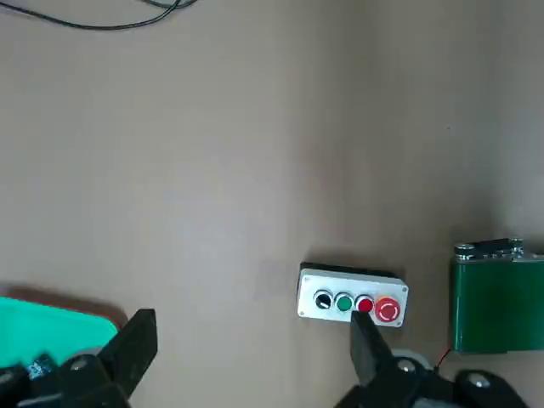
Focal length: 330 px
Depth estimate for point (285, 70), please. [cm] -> It's 54.2 centimetres away.
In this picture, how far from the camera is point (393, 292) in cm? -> 52.1 centimetres from the camera.
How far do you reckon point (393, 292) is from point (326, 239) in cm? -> It comes to 13.9 centimetres.
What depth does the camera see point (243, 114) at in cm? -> Approximately 55.2 centimetres.
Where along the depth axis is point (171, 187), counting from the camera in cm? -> About 57.2 centimetres.
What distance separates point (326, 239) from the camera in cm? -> 57.9 centimetres from the camera.
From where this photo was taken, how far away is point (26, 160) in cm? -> It's about 56.9 centimetres away.
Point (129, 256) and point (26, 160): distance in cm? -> I'd say 24.2 centimetres.
